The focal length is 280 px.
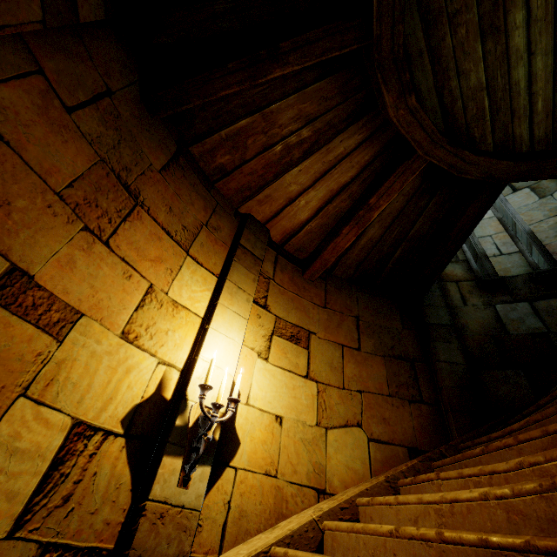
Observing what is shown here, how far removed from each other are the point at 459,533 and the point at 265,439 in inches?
75.7

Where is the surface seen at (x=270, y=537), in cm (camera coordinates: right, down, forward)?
(-7, 211, 227)

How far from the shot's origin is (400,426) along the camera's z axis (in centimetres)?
375

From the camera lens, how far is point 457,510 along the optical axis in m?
1.82

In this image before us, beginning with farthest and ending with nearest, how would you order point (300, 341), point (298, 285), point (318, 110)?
point (298, 285) > point (300, 341) > point (318, 110)

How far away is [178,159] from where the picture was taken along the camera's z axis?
369 cm

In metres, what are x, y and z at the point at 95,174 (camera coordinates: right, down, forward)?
(-1.65, -0.94, 2.51)

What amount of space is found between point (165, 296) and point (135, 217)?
87 centimetres

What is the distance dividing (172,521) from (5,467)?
1165 millimetres

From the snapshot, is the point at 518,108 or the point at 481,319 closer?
the point at 518,108

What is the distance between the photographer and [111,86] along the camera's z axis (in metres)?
2.78

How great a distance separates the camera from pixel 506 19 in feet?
8.03

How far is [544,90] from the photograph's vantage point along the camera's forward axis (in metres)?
2.76

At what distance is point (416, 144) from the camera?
10.1ft

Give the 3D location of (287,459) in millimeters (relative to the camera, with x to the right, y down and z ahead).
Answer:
(100, 1977, 3049)

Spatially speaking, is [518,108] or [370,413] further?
[370,413]

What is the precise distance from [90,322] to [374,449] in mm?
3488

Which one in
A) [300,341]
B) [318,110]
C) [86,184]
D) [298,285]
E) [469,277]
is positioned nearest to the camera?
[86,184]

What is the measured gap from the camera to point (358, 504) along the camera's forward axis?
8.73 ft

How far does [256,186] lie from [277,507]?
13.0 feet

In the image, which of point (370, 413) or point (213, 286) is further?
point (370, 413)

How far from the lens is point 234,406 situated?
263 centimetres

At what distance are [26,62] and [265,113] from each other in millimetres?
2266
